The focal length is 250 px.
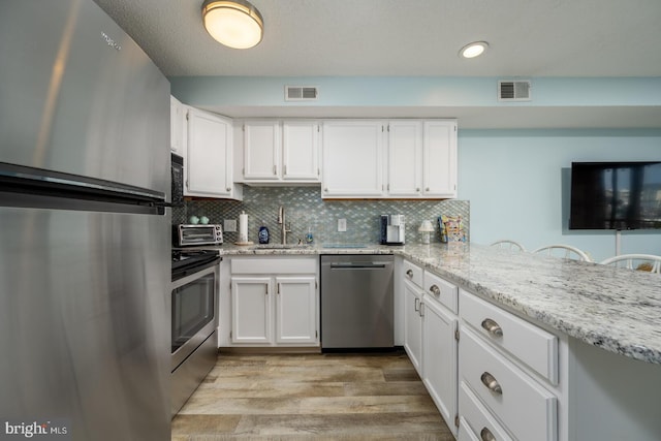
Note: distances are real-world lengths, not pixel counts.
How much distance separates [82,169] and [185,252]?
53.9 inches

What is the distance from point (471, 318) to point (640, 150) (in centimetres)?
366

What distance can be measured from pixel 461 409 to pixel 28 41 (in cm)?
188

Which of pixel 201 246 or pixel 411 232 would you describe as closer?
pixel 201 246

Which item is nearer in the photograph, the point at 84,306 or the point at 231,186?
the point at 84,306

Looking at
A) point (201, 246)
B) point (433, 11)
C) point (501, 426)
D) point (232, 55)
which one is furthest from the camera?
point (201, 246)

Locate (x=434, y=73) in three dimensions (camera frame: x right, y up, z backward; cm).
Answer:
(92, 130, -220)

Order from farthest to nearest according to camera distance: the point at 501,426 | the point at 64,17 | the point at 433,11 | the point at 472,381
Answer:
the point at 433,11 > the point at 472,381 > the point at 501,426 > the point at 64,17

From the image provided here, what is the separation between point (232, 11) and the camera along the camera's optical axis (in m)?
1.42

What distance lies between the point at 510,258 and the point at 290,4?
2069mm

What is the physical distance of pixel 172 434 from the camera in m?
1.38

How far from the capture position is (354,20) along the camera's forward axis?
1.63 meters

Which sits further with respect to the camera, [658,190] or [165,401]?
[658,190]

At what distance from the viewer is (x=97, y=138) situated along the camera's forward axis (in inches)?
28.7

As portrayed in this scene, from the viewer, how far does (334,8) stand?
1.54m

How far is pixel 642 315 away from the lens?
0.64m

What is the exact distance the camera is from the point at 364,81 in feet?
7.32

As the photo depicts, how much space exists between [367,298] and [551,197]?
2.50 metres

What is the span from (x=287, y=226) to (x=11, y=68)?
229 centimetres

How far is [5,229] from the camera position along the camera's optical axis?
525 millimetres

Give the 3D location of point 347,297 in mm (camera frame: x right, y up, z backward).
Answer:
(149, -678, -2178)

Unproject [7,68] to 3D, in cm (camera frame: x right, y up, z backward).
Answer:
(-68, 32, -52)

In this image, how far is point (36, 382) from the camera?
1.91 feet
